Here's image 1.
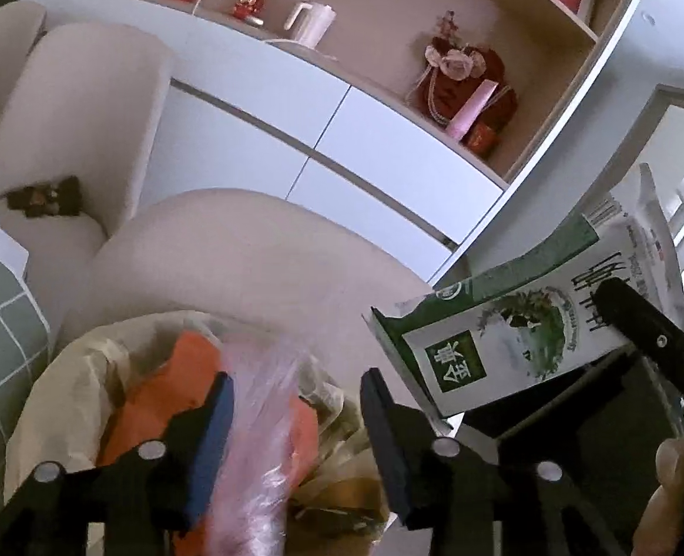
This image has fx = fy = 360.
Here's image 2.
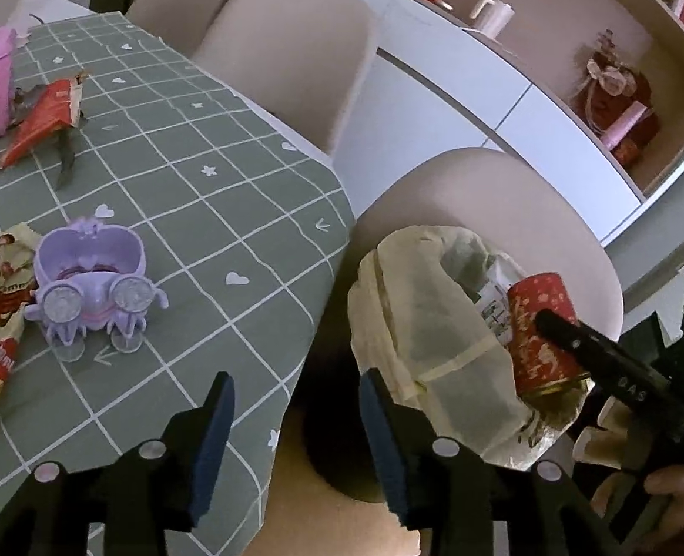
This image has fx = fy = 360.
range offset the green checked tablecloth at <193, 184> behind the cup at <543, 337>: 3.6 centimeters
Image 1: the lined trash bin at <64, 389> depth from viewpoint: 14.7 centimeters
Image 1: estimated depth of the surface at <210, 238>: 25.0 centimeters
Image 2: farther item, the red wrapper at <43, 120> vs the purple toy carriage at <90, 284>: The red wrapper
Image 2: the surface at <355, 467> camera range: 35.3 centimeters
